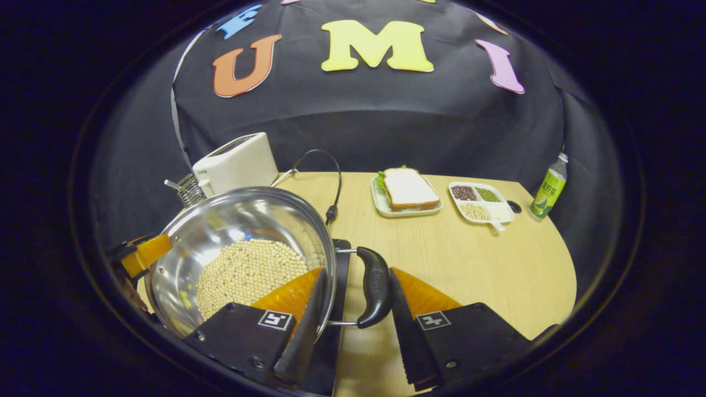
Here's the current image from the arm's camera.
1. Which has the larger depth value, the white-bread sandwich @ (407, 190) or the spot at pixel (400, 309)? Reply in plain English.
Between the white-bread sandwich @ (407, 190) and the spot at pixel (400, 309), the greater distance from the camera belongs to the white-bread sandwich @ (407, 190).
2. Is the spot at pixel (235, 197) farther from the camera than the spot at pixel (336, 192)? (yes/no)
no
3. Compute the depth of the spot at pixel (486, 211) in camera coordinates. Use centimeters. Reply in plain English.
Relative to the camera, the spot at pixel (486, 211) sits at a depth of 32.4 cm.
